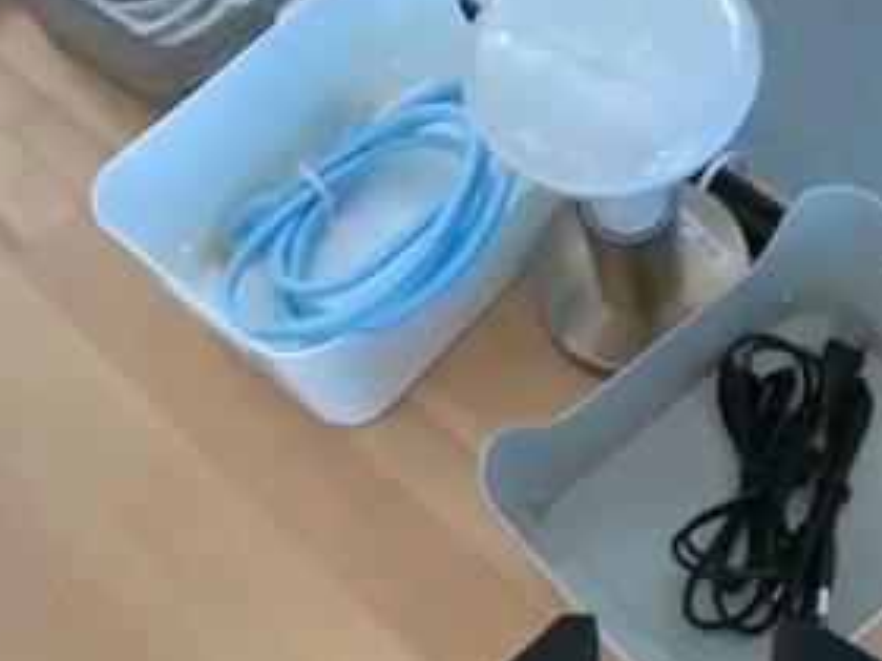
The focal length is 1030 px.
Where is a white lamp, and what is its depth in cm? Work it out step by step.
Pixel: (609, 67)
Edge pixels: (526, 178), (755, 97)
Size in pixels = sqrt((755 - 526)^2 + (178 - 97)^2) = 243 px
True size ≈ 7.5 cm
Distance from the camera = focal length * true size / size in pixels = 1030 * 7.5 / 243 = 31.8 cm
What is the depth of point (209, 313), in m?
0.403
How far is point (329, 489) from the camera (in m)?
0.453
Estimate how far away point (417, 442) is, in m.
0.460
